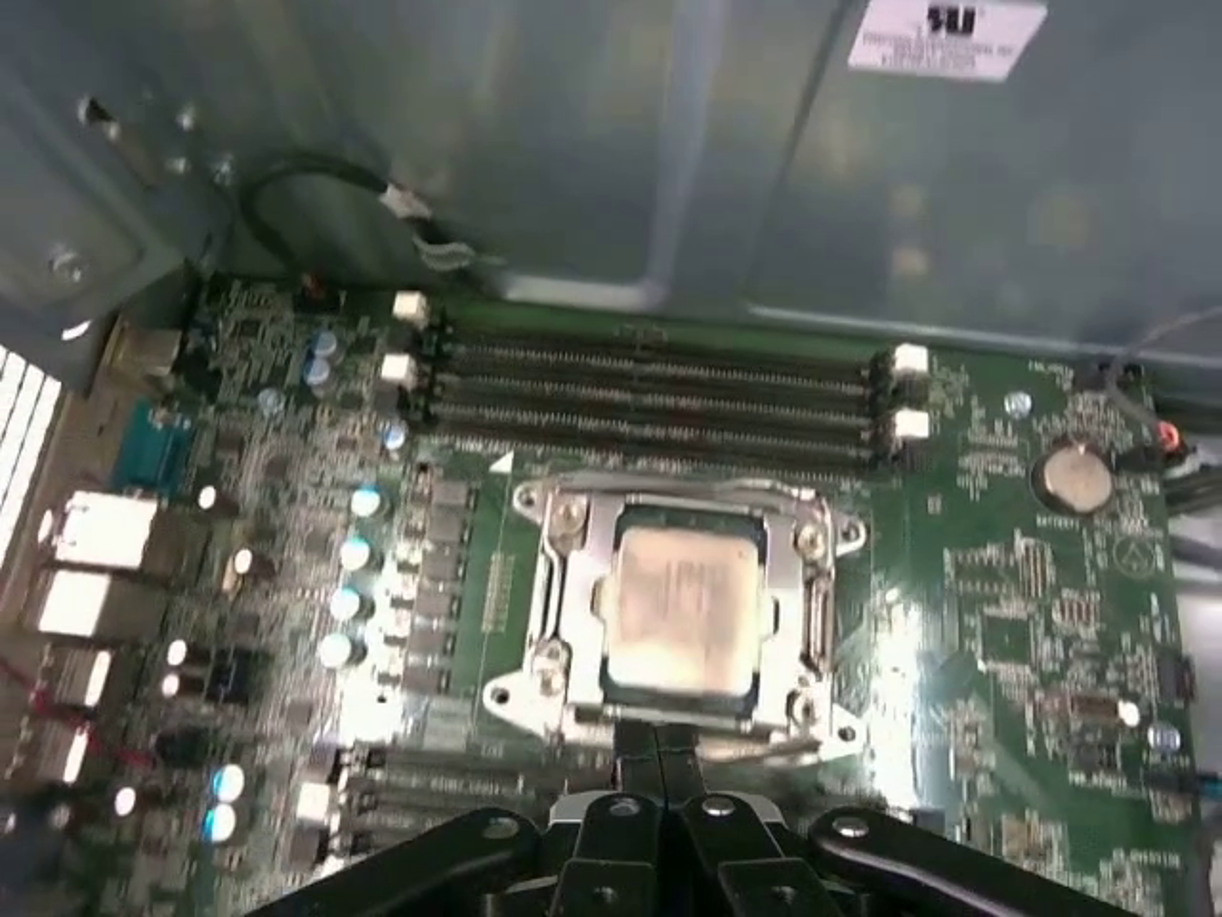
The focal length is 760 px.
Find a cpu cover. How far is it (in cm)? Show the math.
Position in the image: (787, 505)
Edge pixels: (532, 600), (834, 617)
Size in the image = √((834 − 532)² + (617 − 600)²) = 302 px
True size ≈ 8.3 cm
Distance = focal length × true size / size in the image = 760 × 8.3 / 302 = 20.9 cm
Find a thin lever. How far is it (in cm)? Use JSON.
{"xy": [791, 749], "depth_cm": 20.0}
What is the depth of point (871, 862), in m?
0.10
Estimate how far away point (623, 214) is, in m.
0.20
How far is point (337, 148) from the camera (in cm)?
18.5
